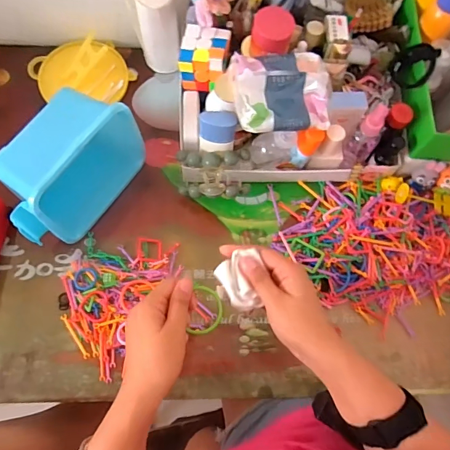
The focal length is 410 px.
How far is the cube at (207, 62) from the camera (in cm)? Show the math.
Endpoints: (199, 25), (199, 92)
Actual span: about 8.7 cm
Apparent span = 92 - 25 = 67 px
Distance = focal length * actual span / apparent span = 410 * 8.7 / 67 = 53.2 cm
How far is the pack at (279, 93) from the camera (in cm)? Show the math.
Endpoints: (231, 92), (330, 92)
Actual span: about 11.5 cm
Apparent span = 330 - 231 = 99 px
Distance = focal length * actual span / apparent span = 410 * 11.5 / 99 = 47.6 cm
